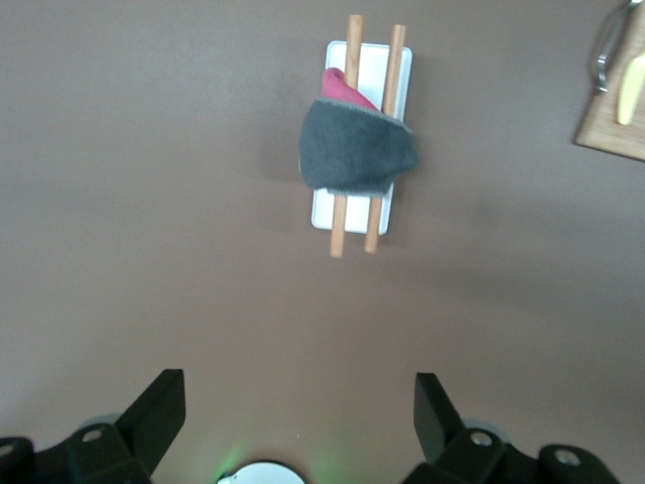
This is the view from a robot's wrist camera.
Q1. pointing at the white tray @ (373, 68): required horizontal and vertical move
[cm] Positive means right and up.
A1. +7.1, +26.0

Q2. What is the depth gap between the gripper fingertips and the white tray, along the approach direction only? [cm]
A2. 35.7

